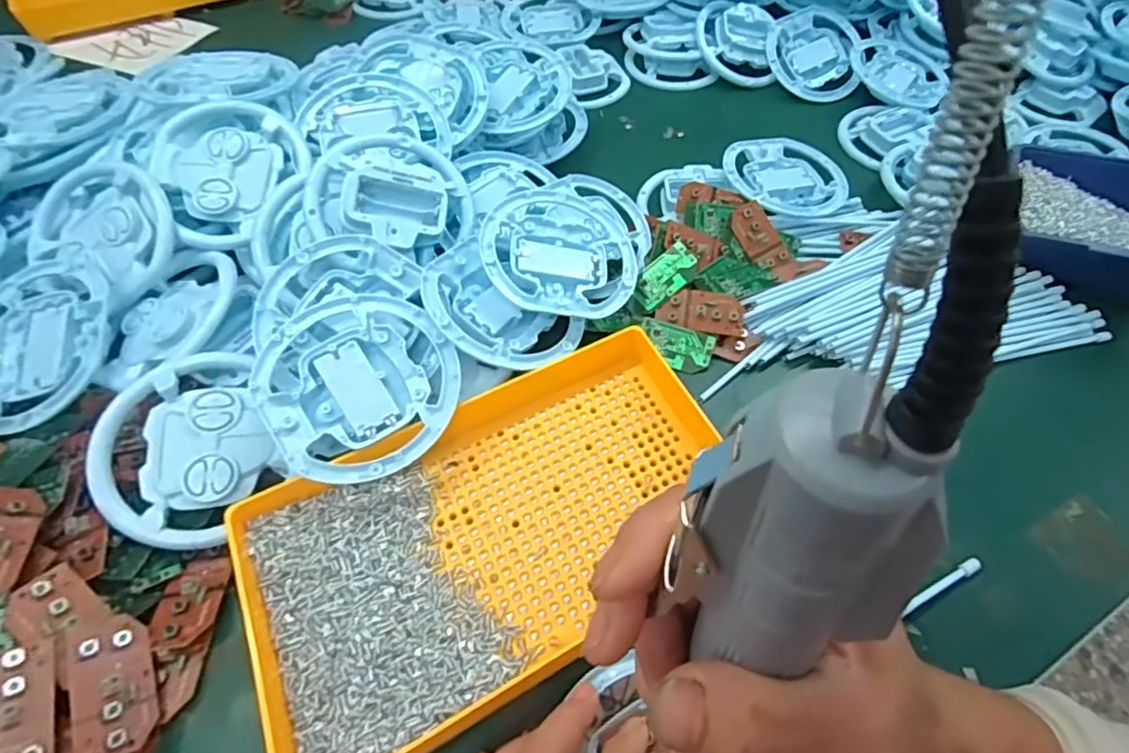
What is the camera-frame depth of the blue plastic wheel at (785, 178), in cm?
53.3
